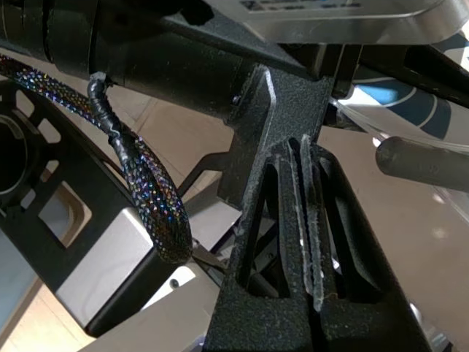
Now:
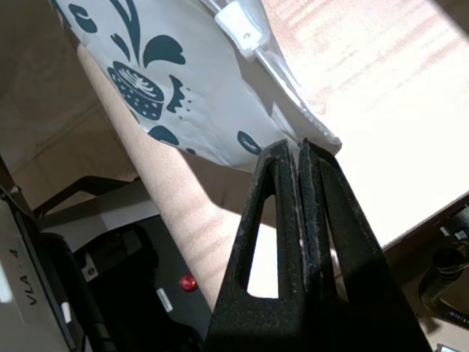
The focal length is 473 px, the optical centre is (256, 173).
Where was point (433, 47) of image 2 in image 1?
out of view
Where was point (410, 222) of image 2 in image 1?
out of view
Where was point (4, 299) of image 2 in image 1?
out of view
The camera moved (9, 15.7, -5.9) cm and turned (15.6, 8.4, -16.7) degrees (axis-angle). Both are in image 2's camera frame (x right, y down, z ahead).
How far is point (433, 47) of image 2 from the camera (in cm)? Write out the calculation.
Same point in image 1: out of view, so can't triangulate
Depth by eye ≈ 27.6 cm
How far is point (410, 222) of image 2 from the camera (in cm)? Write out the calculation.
Same point in image 1: out of view, so can't triangulate
Depth by eye ≈ 24.9 cm
